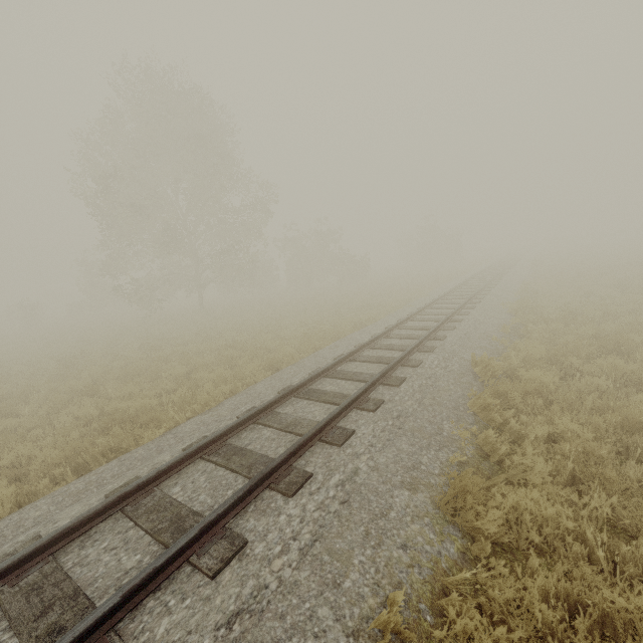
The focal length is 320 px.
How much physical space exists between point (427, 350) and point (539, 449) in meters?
4.29

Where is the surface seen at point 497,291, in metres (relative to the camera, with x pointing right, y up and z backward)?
(9.64, 1.62, -17.58)

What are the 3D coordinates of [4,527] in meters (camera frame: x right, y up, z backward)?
(-4.47, -2.91, -4.54)

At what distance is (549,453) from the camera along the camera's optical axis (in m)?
5.23

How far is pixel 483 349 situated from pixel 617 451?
15.1 feet

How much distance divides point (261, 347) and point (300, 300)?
40.9ft

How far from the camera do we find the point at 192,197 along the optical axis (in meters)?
23.2

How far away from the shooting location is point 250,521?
387 centimetres

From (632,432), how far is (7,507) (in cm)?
995

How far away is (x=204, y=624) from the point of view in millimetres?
2830

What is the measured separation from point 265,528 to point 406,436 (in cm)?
275

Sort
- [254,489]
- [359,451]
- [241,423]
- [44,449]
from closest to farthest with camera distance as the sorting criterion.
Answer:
[254,489]
[359,451]
[241,423]
[44,449]

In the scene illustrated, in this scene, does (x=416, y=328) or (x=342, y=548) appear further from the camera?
(x=416, y=328)

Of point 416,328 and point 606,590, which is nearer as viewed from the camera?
point 606,590

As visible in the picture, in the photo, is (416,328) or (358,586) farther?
(416,328)

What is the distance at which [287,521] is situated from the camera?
3.82 metres

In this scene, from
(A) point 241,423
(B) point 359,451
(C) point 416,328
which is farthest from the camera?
(C) point 416,328

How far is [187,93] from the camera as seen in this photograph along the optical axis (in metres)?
20.8

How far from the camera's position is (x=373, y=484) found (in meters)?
4.44

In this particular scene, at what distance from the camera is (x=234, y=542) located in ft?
11.6
